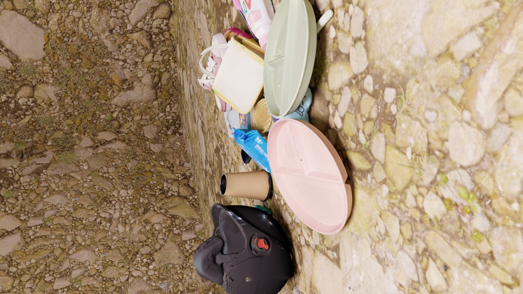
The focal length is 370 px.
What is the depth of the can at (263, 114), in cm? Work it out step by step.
Edge pixels: (256, 103), (267, 131)
Real size across the view ≈ 7.3 cm
Size in pixels = √((267 − 256)² + (131 − 103)²) = 30 px
Distance from the camera = focal length × real size / size in pixels = 370 × 7.3 / 30 = 90.0 cm
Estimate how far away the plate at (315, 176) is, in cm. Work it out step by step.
Edge pixels: (277, 120), (340, 229)
Real size across the view ≈ 23.3 cm
Size in pixels = √((340 − 277)² + (229 − 120)²) = 126 px
Distance from the camera = focal length × real size / size in pixels = 370 × 23.3 / 126 = 68.4 cm
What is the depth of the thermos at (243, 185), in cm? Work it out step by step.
Edge pixels: (219, 186), (273, 186)
Real size across the view ≈ 14.9 cm
Size in pixels = 273 − 219 = 54 px
Distance from the camera = focal length × real size / size in pixels = 370 × 14.9 / 54 = 102.1 cm
